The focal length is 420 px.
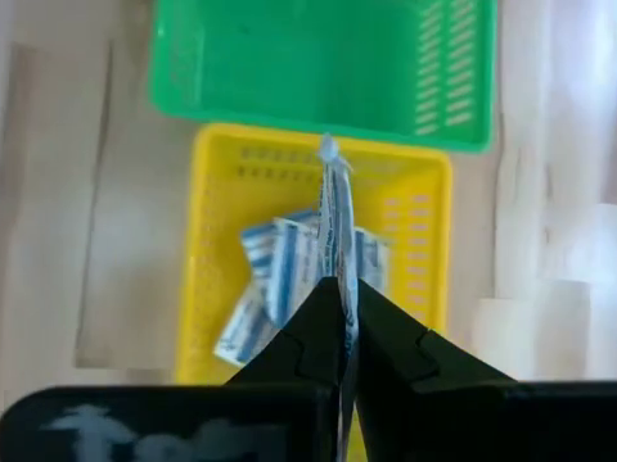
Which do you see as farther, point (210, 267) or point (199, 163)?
point (210, 267)

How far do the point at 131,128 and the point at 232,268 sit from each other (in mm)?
88

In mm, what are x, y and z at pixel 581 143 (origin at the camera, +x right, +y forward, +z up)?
(183, 276, 59)

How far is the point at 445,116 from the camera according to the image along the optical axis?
8.61 inches

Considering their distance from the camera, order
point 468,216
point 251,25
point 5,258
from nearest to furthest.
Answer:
point 5,258 → point 251,25 → point 468,216

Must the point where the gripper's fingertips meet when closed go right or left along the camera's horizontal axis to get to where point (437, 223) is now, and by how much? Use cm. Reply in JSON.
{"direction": "right", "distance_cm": 4.8}

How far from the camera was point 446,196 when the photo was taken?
188 millimetres

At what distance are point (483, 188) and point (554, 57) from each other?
0.105 meters

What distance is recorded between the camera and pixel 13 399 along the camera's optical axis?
0.198m

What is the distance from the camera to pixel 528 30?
0.269 m

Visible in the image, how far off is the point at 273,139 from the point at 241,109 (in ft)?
0.204

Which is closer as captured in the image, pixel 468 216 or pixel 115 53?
pixel 115 53

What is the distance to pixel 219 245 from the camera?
217 millimetres

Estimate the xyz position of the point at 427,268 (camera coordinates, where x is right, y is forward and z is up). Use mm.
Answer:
(55, 195, -18)

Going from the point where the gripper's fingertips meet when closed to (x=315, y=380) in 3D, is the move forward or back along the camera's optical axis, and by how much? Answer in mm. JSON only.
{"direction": "back", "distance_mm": 51}

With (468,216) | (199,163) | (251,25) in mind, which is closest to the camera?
(199,163)

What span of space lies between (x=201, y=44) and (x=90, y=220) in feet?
0.349

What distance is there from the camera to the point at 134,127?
213 millimetres

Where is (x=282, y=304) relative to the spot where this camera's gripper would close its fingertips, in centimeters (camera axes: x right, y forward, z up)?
(-2.4, 10.1, -1.9)

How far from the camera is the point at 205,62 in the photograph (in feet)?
0.718

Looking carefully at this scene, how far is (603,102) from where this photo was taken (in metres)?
0.281

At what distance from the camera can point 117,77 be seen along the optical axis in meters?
0.211

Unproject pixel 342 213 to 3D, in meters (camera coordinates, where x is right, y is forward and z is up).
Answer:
(0.008, 0.100, 0.004)

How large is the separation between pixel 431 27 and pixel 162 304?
0.211 metres

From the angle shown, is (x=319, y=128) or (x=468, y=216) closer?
(x=319, y=128)

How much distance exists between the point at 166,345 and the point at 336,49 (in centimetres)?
18.6

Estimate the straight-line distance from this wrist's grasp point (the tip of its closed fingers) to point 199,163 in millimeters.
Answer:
88
